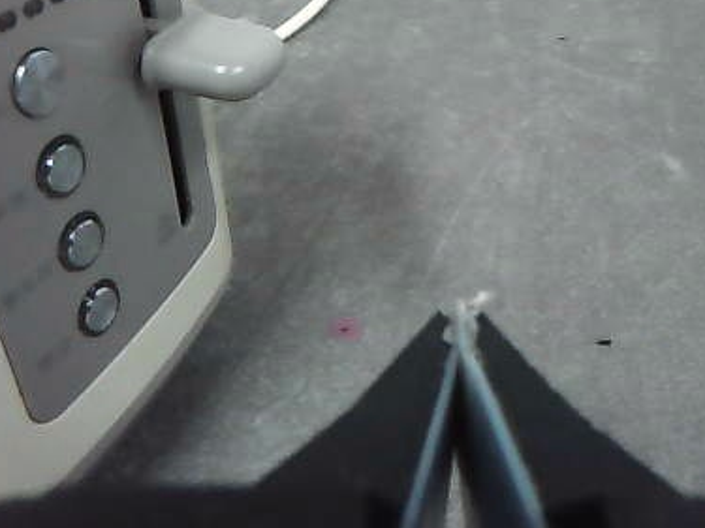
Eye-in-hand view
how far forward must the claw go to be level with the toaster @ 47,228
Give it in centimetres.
5.2 centimetres
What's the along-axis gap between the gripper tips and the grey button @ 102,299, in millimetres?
67 millimetres
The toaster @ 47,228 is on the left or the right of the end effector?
left
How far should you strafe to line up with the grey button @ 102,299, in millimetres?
left 90 millimetres
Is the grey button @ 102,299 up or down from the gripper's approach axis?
down
